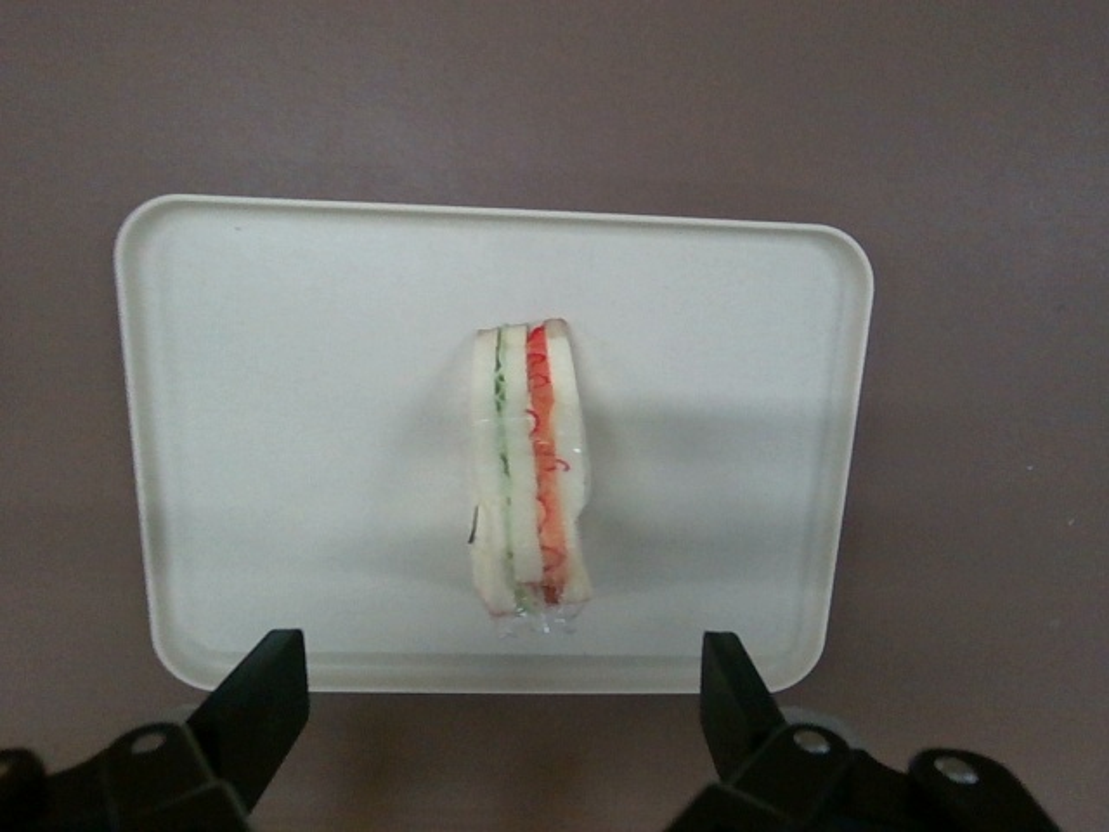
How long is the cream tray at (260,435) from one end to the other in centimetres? ~38.4 centimetres
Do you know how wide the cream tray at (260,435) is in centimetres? ~26.8 centimetres
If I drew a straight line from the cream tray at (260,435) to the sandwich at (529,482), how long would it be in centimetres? ~15.0 centimetres
